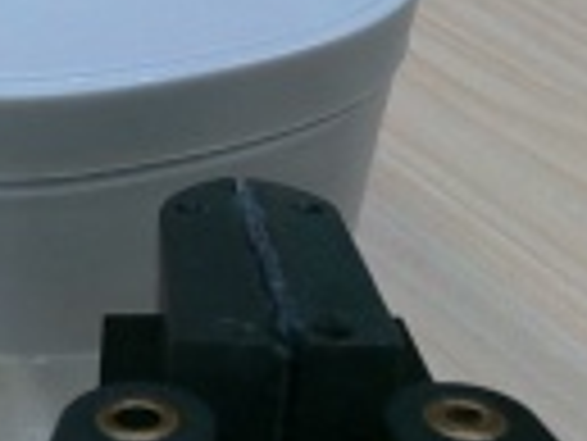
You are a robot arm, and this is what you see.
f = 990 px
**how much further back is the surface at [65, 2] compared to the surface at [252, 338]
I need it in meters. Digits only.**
0.033

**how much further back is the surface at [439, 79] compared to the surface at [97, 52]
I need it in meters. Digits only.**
0.172

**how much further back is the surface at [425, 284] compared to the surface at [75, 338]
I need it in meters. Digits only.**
0.113

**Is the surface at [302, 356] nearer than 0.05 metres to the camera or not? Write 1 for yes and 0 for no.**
0

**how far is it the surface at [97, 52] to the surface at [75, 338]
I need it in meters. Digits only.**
0.037

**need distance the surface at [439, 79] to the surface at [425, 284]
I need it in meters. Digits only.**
0.069

